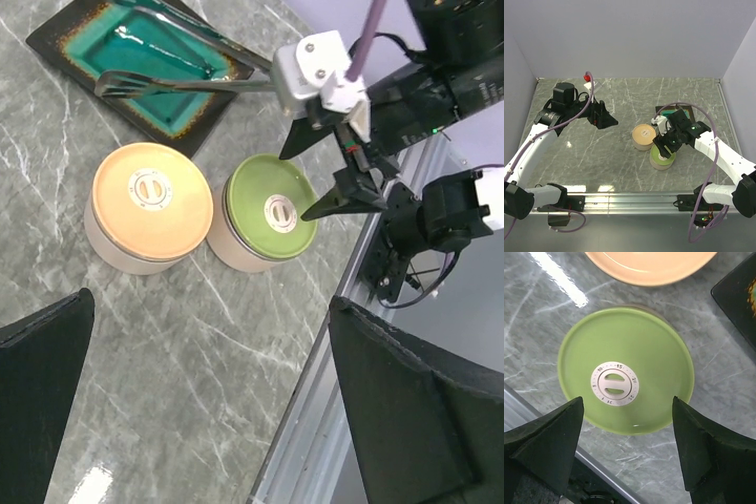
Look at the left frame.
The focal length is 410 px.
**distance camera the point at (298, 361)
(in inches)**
Around 19.3 inches.

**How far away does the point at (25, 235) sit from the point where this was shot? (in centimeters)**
37.6 centimeters, roughly.

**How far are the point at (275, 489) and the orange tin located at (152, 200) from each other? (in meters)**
Close to 0.325 meters.

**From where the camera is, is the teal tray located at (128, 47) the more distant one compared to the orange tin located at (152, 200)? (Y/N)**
Y

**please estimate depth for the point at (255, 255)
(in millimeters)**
Somewhere near 429 millimeters.

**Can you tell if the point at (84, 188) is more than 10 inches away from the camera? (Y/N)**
Y

